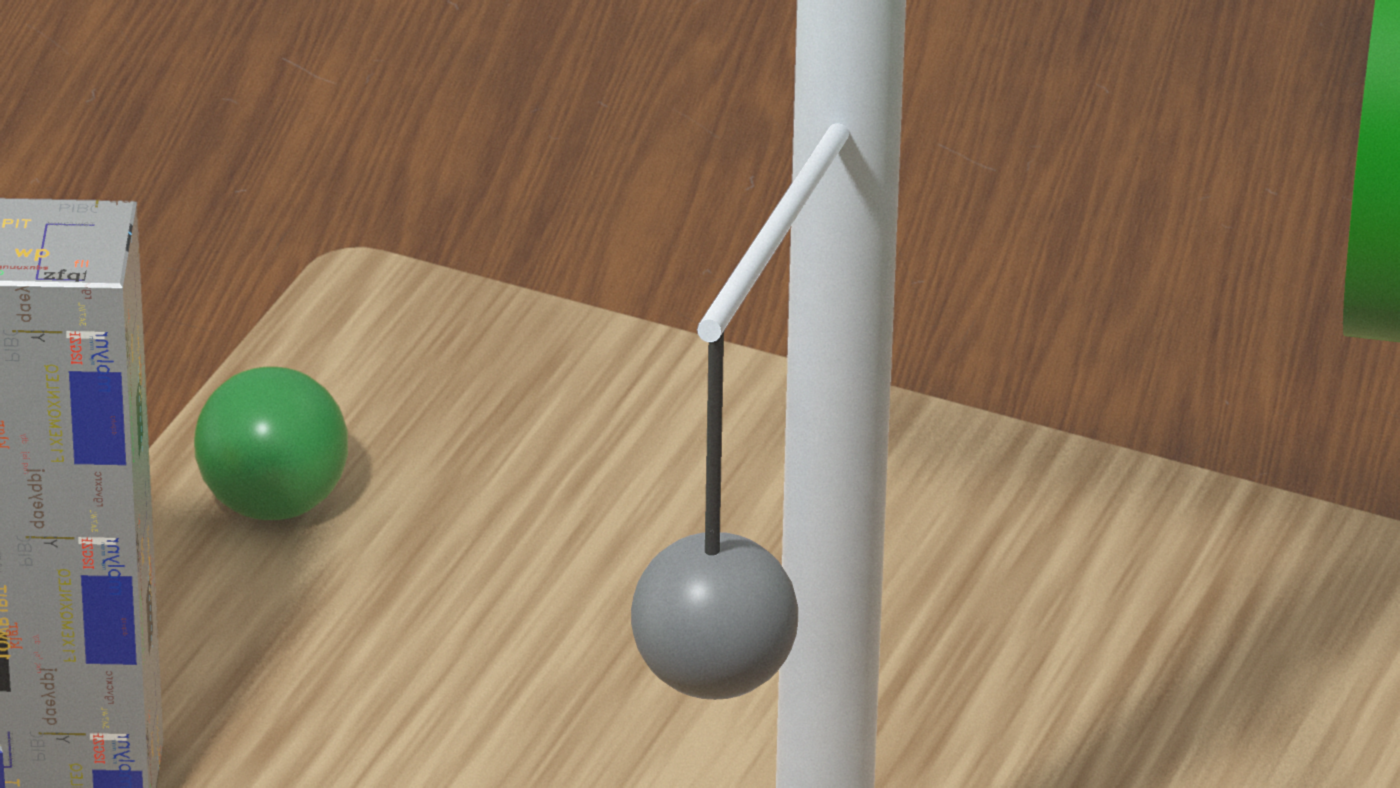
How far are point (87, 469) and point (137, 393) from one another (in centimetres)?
2.5

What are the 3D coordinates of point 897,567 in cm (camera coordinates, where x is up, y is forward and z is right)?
(-5.0, 174.8, 5.7)

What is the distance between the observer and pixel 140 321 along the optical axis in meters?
1.589

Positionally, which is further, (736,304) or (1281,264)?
(1281,264)

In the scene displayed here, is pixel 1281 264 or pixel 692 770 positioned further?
pixel 1281 264

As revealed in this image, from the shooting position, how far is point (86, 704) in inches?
63.84

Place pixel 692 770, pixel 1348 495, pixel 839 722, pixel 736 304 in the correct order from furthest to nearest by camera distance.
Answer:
pixel 1348 495 → pixel 692 770 → pixel 839 722 → pixel 736 304

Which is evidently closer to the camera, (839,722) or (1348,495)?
(839,722)

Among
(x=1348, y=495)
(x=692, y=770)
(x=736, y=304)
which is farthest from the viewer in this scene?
(x=1348, y=495)

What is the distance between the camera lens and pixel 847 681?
4.998ft

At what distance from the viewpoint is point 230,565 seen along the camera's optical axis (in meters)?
1.744

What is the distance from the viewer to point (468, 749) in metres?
1.678

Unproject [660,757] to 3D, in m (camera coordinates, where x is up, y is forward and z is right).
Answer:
(-0.101, 1.677, -0.011)

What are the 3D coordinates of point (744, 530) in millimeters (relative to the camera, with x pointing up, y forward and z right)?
(-40, 1761, 13)

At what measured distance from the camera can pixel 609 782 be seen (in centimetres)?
166.8

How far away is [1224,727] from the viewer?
66.57 inches

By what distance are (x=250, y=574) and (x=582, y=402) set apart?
127 millimetres

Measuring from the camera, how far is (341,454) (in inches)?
68.78

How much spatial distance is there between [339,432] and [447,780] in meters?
0.128

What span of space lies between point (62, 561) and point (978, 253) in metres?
0.391

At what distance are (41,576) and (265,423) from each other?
150mm

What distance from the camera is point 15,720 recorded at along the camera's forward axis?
162.5cm

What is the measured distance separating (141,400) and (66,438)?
0.033m
